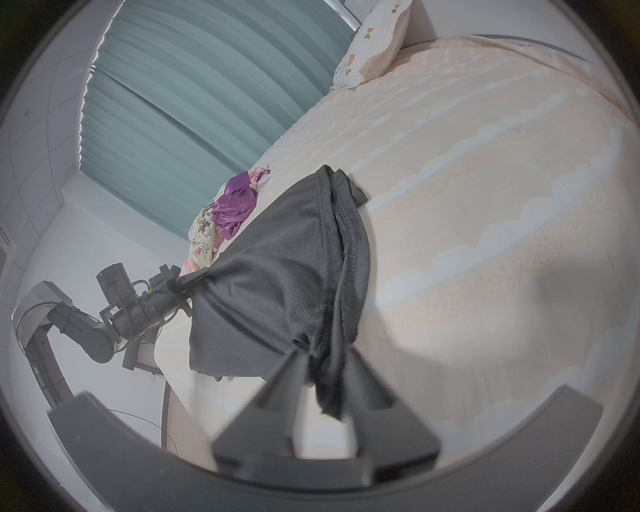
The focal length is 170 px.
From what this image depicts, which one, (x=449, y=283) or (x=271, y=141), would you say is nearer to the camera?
(x=449, y=283)

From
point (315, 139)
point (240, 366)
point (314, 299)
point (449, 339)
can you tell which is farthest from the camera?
point (315, 139)

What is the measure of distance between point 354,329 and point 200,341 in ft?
0.831

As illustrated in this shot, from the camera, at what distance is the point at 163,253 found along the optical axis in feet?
6.740

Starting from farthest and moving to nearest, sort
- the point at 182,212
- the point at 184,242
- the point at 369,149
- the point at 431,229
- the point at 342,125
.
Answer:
1. the point at 184,242
2. the point at 182,212
3. the point at 342,125
4. the point at 369,149
5. the point at 431,229

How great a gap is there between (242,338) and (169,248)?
298.3 cm

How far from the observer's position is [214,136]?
124.4 cm

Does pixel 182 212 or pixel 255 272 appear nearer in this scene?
pixel 255 272

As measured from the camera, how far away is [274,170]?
487 millimetres

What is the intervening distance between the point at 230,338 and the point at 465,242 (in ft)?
0.778

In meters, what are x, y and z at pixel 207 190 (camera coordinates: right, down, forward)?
(-1.297, -0.753, 1.705)

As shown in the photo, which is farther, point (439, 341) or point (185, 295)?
point (185, 295)

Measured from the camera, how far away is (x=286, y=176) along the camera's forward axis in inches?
14.04

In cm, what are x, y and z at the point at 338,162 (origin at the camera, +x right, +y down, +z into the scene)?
(2.6, -12.8, 21.9)

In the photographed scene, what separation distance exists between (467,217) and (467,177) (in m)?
0.034

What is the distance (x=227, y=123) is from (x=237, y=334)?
1750mm

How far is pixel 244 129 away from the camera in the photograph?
48.78 inches

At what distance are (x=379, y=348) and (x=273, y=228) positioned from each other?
7.24 inches

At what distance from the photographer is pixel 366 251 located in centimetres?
12.0

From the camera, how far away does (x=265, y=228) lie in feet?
0.742

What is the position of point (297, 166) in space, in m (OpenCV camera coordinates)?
(-0.047, -0.191, 0.340)

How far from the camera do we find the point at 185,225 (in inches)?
83.30

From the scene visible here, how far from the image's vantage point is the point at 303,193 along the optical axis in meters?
0.208
